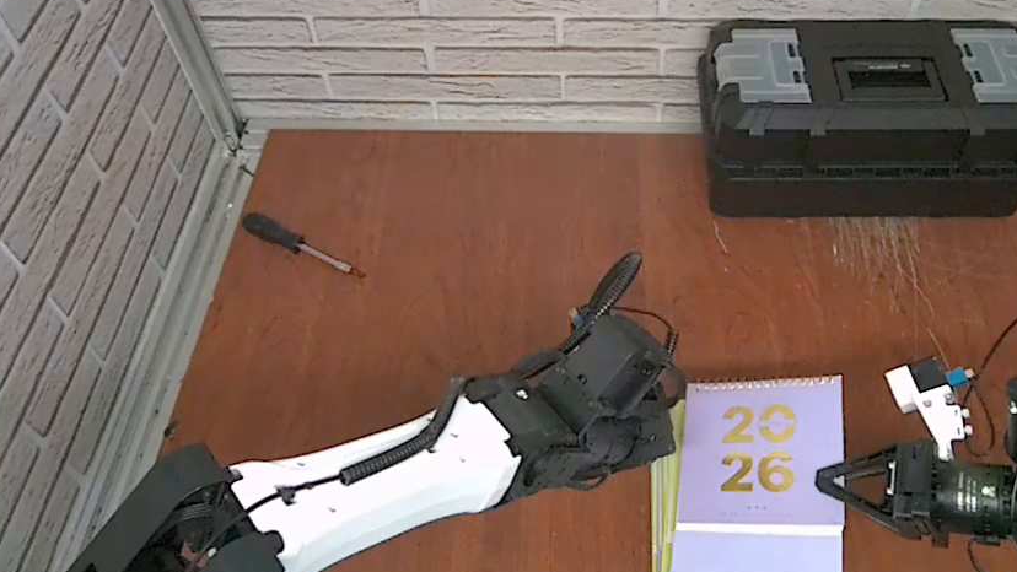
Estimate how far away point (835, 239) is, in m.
1.121
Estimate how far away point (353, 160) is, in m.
1.205
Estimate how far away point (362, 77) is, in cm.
121.4
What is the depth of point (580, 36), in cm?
116.7
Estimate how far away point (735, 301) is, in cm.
106.6
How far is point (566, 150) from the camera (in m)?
1.220
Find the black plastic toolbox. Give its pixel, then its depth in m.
(803, 118), 1.015 m
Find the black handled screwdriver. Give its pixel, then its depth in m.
(258, 224), 1.110 m
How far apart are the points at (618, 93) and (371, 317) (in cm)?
45.3
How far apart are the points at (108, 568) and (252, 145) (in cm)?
86.7
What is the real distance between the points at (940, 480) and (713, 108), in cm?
50.9
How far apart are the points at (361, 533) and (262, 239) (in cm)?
68.7
